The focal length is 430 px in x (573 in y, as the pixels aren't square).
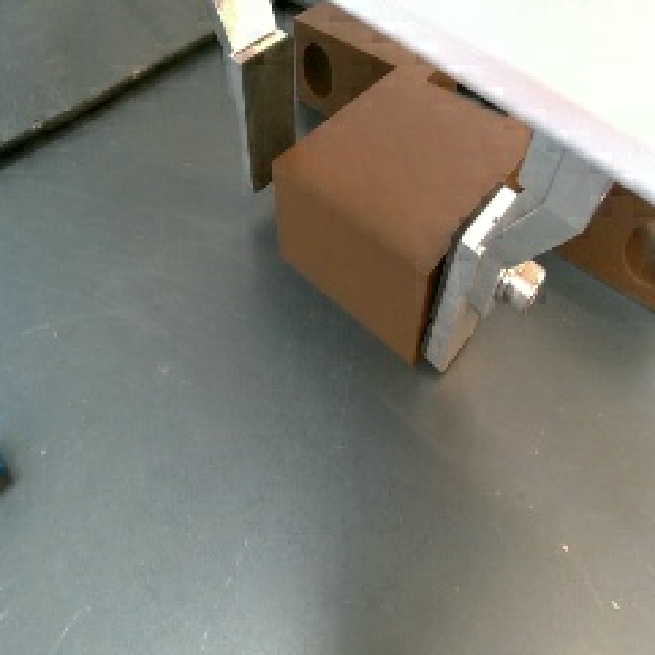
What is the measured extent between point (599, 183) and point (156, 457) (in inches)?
4.67

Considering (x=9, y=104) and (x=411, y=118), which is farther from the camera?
(x=9, y=104)

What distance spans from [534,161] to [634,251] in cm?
8.3

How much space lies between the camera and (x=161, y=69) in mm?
238

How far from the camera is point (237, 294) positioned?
0.493 feet

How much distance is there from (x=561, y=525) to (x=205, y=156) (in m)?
0.174

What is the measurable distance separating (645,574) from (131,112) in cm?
24.4

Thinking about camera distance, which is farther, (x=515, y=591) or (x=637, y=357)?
(x=637, y=357)

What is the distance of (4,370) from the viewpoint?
5.25 inches

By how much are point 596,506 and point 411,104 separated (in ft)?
0.373

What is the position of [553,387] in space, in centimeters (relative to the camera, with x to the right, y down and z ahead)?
(6.9, 1.4, 13.1)

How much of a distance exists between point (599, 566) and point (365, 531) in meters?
0.057

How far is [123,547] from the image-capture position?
10.6cm

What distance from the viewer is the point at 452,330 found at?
120 millimetres

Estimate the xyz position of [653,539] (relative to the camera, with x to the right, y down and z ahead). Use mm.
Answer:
(82, 40, 107)

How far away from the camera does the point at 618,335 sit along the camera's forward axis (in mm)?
141

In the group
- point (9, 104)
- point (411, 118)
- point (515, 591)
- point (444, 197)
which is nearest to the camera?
point (515, 591)

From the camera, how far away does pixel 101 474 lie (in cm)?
11.6

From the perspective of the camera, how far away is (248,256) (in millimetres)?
160

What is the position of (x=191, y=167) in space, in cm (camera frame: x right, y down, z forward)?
(-6.1, -5.4, 19.0)

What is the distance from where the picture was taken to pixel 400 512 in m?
0.111

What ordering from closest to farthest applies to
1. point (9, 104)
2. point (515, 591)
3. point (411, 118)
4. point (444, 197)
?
point (515, 591)
point (444, 197)
point (411, 118)
point (9, 104)

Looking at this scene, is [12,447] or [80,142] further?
[80,142]
